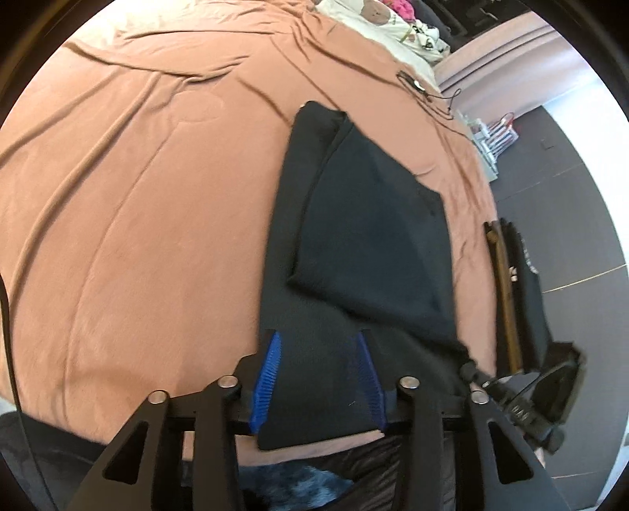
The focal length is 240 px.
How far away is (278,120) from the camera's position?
0.202 metres

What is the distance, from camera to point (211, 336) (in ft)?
0.415

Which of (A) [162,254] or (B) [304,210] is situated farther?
(B) [304,210]

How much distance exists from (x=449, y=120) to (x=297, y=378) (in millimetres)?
797

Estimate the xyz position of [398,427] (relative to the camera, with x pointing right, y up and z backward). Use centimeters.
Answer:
(2.5, -4.7, -6.0)

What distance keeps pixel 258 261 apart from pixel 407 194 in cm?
20.2

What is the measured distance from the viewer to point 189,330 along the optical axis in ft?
0.394

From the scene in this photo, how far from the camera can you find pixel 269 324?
145mm

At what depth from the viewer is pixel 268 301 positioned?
5.90 inches

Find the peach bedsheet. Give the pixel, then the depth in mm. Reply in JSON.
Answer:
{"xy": [137, 196], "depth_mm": 117}

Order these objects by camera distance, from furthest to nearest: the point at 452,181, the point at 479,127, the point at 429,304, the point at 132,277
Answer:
the point at 479,127 > the point at 452,181 > the point at 429,304 > the point at 132,277

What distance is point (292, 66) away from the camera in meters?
0.250

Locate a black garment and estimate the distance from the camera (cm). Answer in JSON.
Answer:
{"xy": [354, 235], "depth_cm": 19.5}

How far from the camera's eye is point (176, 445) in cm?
5.2

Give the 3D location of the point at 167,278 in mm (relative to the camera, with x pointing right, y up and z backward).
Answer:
(-85, -3, -120)

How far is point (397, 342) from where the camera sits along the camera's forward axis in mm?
195

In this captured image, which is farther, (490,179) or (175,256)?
(490,179)

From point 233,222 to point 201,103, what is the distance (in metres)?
0.125

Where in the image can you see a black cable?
[413, 84]

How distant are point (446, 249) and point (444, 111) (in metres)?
0.624
